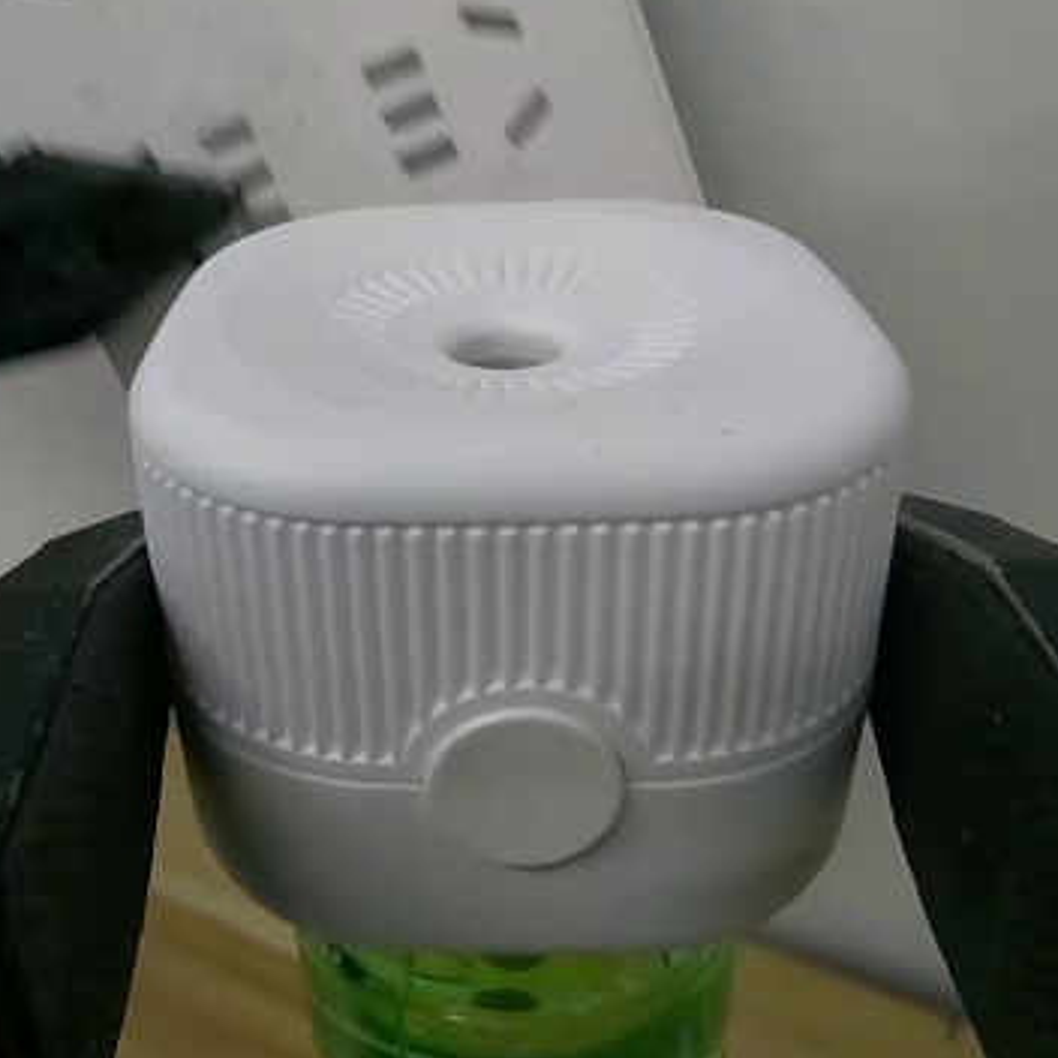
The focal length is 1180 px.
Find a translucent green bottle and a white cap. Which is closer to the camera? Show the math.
Translucent green bottle: at (440, 1044), depth: about 9.2 cm
White cap: at (518, 488), depth: about 7.0 cm
Compare the depths: 7.0 < 9.2
Closer: white cap
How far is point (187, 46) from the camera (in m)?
0.188
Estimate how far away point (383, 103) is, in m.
0.183
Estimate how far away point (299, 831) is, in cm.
8.2
